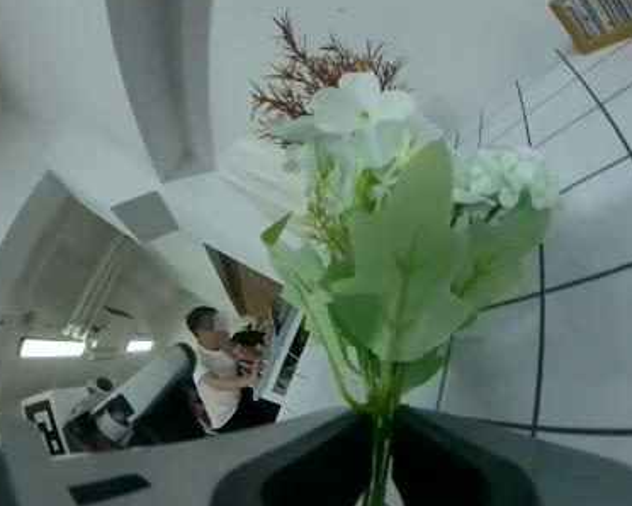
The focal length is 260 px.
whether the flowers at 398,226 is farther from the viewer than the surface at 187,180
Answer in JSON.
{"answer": false}
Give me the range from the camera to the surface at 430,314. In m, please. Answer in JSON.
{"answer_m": 0.081}
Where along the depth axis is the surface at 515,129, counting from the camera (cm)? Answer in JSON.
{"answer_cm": 19.9}
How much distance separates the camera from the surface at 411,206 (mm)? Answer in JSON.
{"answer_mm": 79}
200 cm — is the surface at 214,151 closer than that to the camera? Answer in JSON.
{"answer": true}
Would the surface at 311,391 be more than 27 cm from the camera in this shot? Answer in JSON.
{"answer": true}
